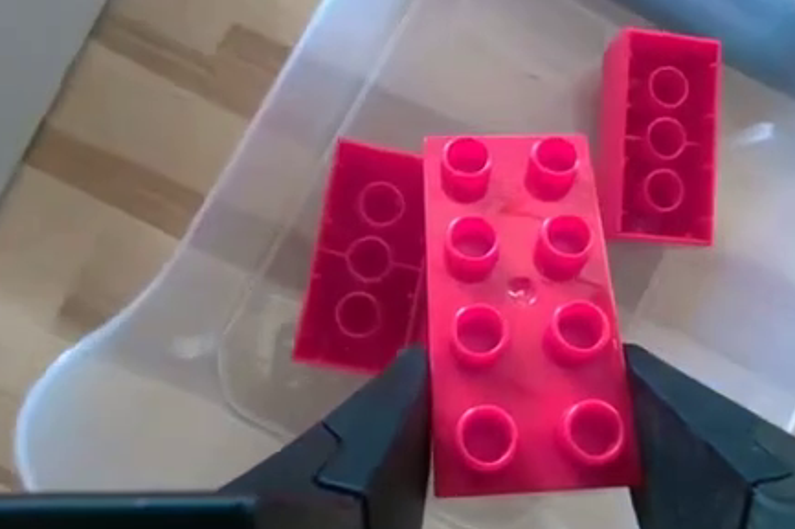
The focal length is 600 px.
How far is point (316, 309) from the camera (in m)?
0.164
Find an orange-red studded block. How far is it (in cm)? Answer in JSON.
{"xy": [533, 412], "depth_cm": 9.0}
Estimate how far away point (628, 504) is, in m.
0.206
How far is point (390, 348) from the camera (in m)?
0.165
